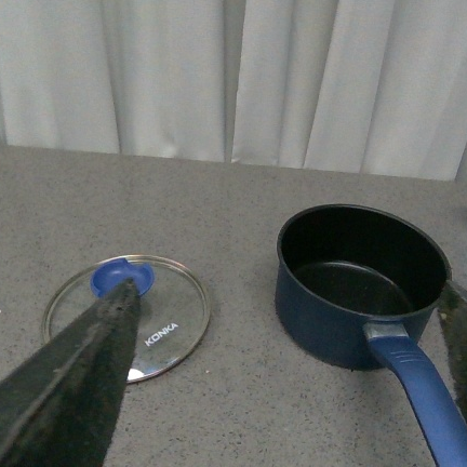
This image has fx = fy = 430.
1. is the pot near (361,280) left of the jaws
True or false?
false
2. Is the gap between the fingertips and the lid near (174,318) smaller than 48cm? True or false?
true
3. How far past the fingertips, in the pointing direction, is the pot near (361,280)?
32.3cm
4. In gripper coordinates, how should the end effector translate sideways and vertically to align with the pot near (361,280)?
12.7cm right, 25.5cm down
